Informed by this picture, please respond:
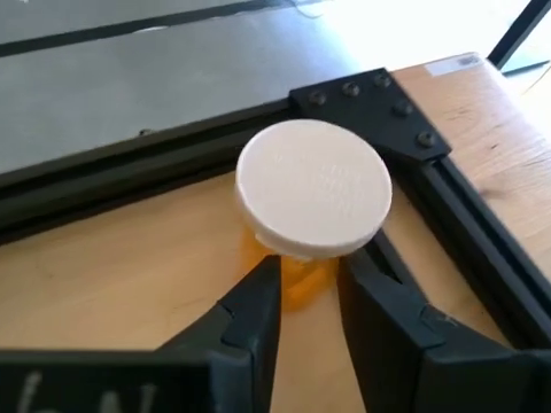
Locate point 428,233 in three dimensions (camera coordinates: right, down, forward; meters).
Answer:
(0.076, 0.013, 0.182)

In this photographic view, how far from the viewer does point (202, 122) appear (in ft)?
0.560

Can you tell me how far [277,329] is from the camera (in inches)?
3.22

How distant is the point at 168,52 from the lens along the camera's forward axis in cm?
129.7

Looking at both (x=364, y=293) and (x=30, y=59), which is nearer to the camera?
(x=364, y=293)

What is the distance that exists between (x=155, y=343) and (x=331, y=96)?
13.7cm

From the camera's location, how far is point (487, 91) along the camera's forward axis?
0.800 ft

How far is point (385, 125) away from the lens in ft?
0.594

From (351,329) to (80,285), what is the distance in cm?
11.1

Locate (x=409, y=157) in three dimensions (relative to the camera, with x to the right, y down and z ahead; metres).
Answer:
(0.064, -0.023, 0.175)

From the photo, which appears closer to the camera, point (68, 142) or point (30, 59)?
point (68, 142)

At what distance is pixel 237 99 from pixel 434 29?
42.05 inches

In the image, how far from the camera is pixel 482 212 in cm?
16.7

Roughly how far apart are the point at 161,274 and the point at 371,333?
9.8 centimetres

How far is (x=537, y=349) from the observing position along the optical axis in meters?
0.147

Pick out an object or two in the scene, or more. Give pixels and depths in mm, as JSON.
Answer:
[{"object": "white cap", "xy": [313, 187], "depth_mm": 102}]

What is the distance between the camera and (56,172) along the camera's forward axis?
0.147 m
